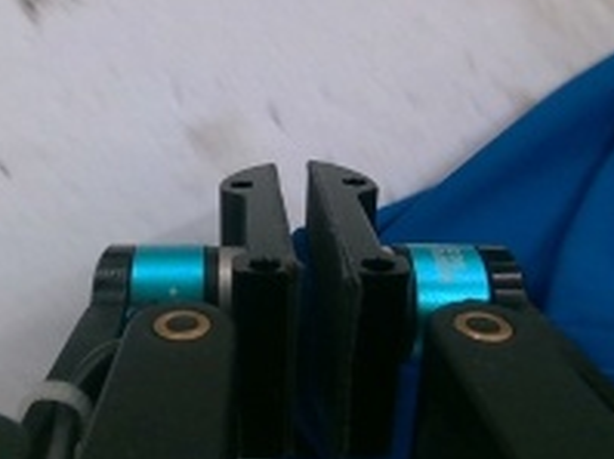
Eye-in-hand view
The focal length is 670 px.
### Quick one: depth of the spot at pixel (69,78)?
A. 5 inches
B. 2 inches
A

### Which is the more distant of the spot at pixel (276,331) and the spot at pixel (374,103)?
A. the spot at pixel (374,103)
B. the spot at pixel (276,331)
A

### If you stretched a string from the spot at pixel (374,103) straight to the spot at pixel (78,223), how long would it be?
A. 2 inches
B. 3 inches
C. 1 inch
B

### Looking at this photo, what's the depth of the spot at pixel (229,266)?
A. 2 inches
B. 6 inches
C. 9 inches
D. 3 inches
D

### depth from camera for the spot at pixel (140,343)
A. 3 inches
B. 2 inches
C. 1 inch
A

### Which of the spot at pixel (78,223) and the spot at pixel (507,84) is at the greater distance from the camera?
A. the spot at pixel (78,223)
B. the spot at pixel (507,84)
B

